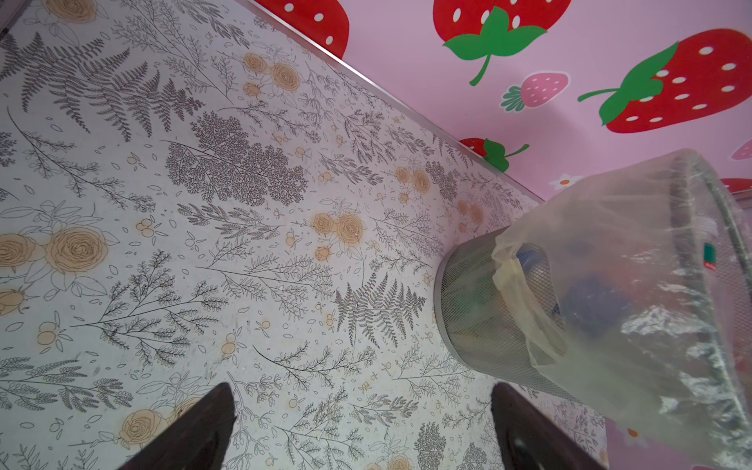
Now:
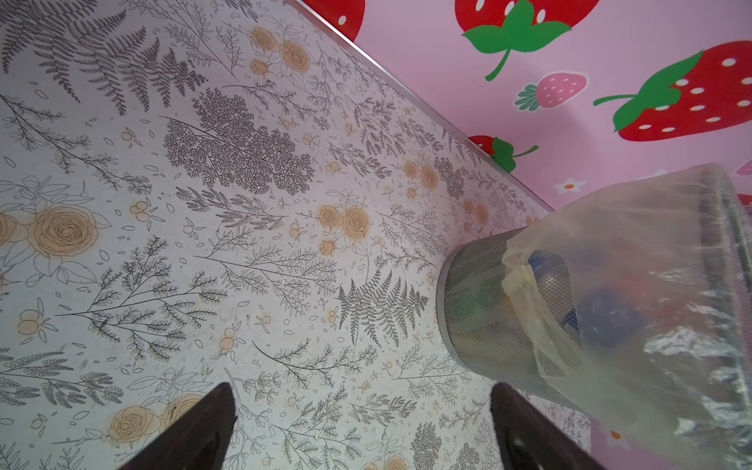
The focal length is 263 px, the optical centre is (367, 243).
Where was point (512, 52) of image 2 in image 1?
[493, 57]
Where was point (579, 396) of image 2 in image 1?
[569, 383]
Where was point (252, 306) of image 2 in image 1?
[251, 312]
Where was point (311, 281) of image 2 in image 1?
[308, 286]
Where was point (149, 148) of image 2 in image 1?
[153, 170]
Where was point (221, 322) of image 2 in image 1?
[223, 328]
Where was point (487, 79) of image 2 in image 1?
[471, 84]
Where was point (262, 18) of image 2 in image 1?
[253, 45]
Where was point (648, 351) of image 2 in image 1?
[625, 332]
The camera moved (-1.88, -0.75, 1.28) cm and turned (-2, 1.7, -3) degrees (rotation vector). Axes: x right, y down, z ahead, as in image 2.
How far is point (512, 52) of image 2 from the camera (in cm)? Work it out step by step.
Same point in image 1: (493, 57)
Lens distortion: small, but non-square pixels can throw off triangulation
Estimated depth ~ 38.2 cm
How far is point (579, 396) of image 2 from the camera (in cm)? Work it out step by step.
Same point in image 1: (569, 383)
Lens distortion: small, but non-square pixels can throw off triangulation
Estimated depth ~ 23.2 cm
